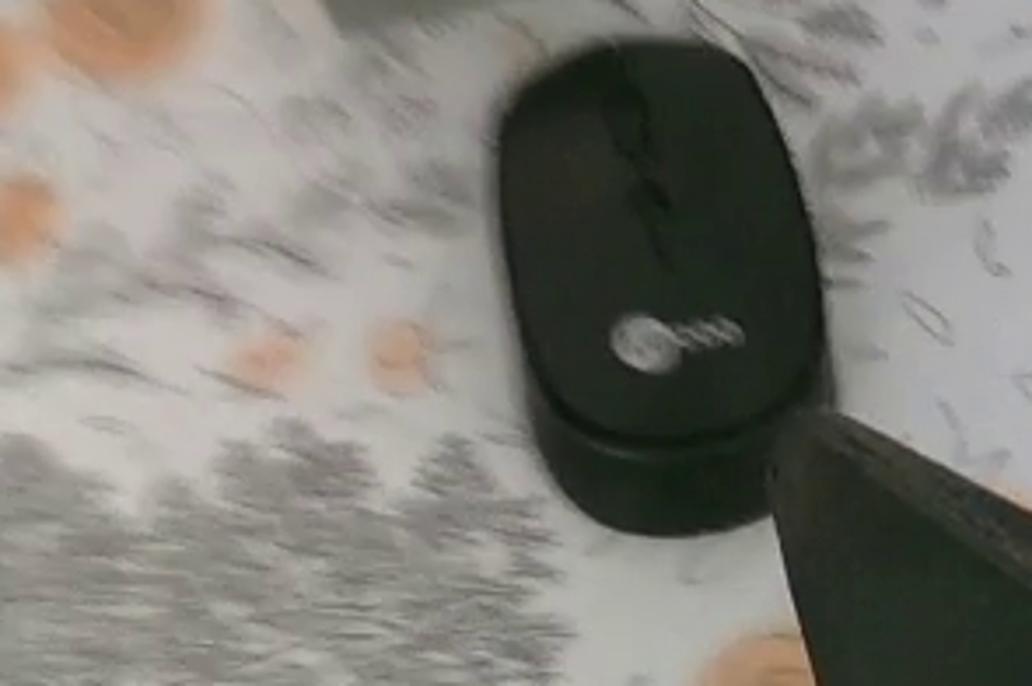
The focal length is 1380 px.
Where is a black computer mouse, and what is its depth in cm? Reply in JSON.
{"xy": [659, 281], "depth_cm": 24.6}
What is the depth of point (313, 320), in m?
0.285
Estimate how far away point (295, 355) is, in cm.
28.3
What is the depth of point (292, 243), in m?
0.290
